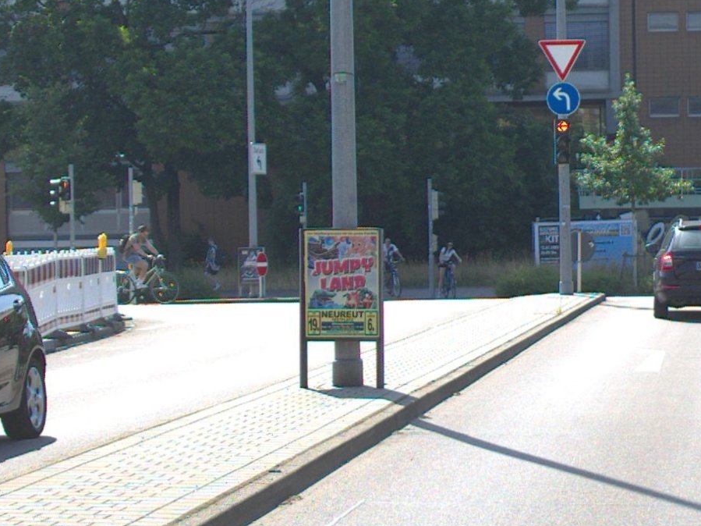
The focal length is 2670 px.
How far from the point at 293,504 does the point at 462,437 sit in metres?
4.52

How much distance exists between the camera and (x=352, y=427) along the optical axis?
57.8 feet

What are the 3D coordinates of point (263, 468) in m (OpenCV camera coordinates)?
(-0.47, 1.11, 14.62)

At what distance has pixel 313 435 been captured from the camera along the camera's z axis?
16.9 meters

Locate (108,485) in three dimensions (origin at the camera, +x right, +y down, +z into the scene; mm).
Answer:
(-1232, 1130, 13732)

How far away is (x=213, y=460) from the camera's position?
15.1 meters

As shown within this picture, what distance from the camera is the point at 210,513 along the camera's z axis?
495 inches

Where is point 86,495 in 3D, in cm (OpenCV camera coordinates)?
(-130, 114, 1330)

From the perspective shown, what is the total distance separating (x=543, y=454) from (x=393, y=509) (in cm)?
338

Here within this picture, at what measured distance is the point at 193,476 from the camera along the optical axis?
46.5 ft

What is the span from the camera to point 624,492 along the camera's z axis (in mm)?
14715

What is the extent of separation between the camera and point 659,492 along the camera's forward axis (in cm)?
1471

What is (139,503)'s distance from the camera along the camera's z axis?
12.9m

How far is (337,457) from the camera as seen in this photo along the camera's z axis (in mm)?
15343

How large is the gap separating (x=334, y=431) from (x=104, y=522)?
5.04m

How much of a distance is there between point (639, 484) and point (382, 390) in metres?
5.90
